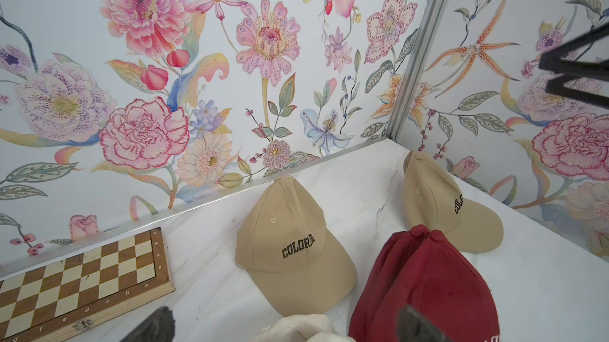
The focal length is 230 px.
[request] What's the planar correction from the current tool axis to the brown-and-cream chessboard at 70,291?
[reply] 31.9 cm to the left, 18.8 cm down.
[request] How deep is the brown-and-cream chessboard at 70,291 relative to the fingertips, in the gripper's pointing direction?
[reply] 17.5 cm.
